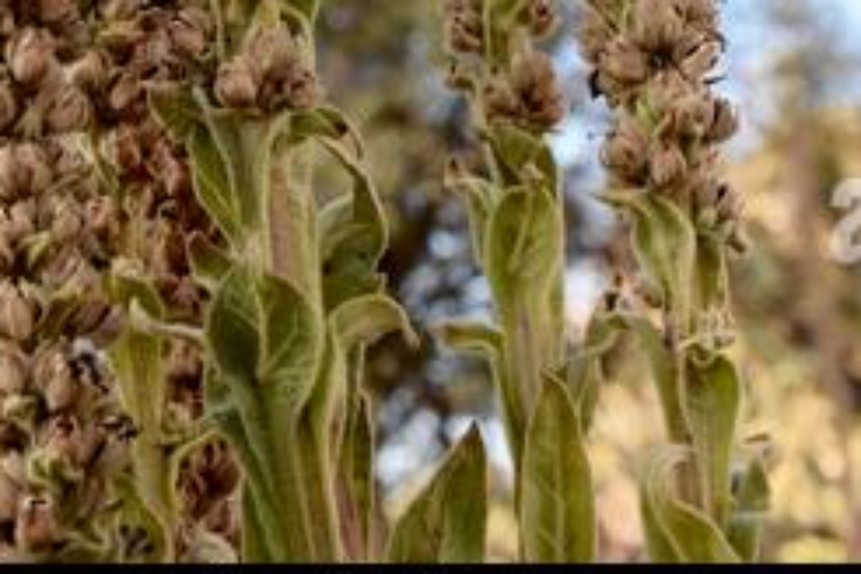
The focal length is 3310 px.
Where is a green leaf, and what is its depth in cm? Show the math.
Location: (526, 295)
Edge pixels: (516, 456), (530, 183)
Size in the image = √((530 − 516)² + (456 − 183)²) = 273 px
Actual size ≈ 9.6 cm
Depth = focal length × actual size ÷ size in the image = 3310 × 9.6 ÷ 273 = 116.4 cm
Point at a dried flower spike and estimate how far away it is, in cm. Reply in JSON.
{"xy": [26, 225], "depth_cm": 108.3}
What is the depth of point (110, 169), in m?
1.167
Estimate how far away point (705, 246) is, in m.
1.146
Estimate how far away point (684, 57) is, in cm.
114.4
